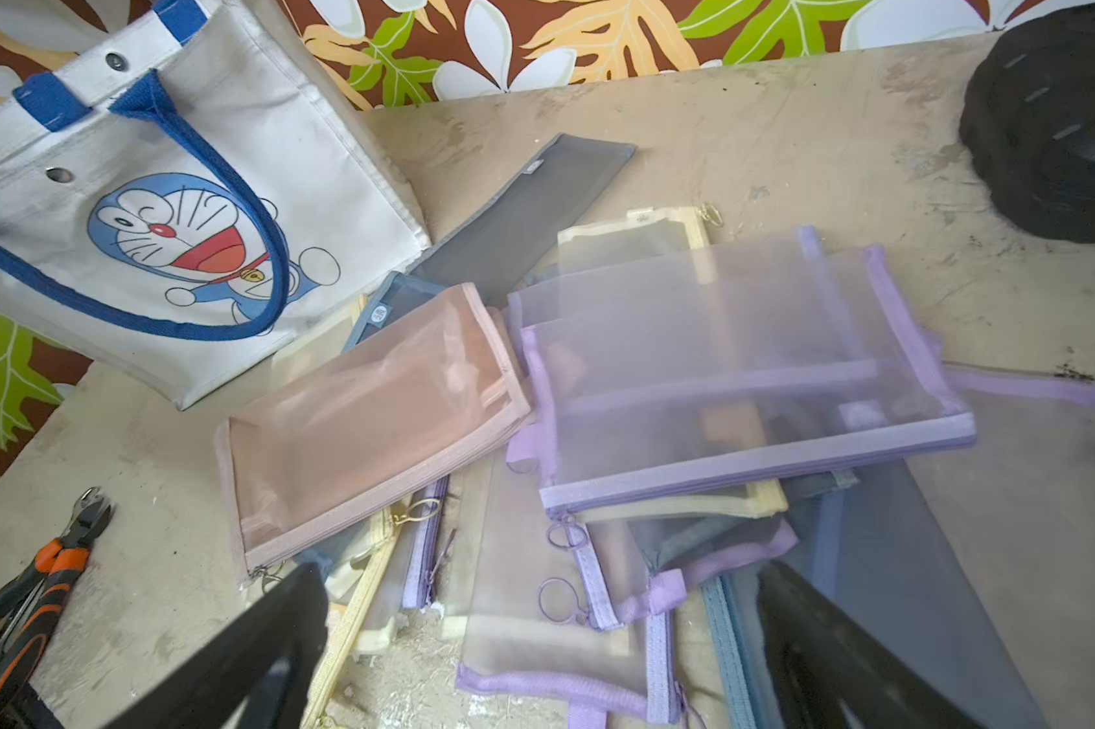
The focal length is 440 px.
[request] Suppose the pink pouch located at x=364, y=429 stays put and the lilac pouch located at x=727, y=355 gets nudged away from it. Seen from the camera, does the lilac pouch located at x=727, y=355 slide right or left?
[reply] right
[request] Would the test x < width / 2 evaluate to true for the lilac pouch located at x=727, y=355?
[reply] no
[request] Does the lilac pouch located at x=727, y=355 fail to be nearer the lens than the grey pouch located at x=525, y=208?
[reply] no
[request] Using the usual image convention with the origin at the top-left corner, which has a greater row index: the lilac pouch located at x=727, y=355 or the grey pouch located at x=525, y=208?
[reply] the lilac pouch
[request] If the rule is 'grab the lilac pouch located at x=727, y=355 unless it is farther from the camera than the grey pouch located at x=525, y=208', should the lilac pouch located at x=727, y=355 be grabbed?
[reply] yes
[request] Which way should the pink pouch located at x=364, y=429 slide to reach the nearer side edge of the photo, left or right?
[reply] left
